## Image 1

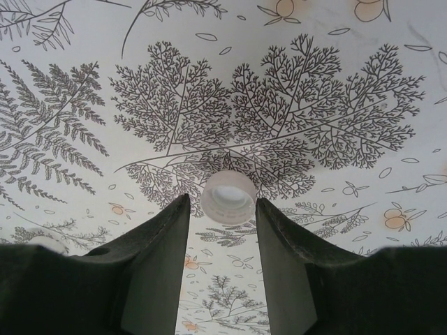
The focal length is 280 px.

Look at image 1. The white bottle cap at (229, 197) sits 8mm from the gripper's fingertips.
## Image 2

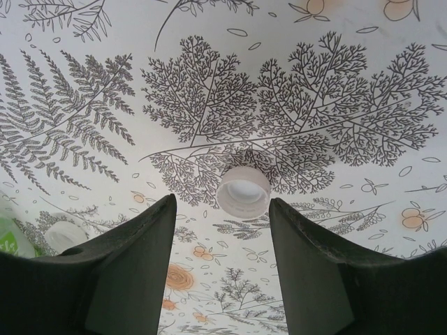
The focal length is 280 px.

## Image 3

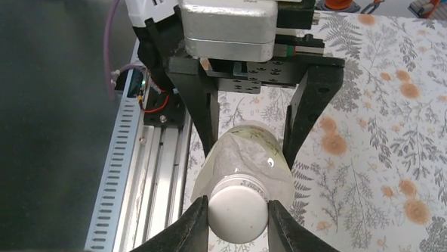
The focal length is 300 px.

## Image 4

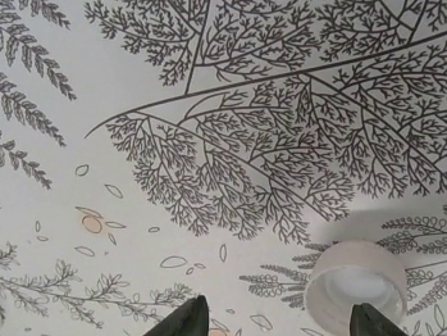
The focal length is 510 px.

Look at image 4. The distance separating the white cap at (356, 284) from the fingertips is 29mm.
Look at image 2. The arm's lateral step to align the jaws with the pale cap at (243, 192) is 12mm to the right.
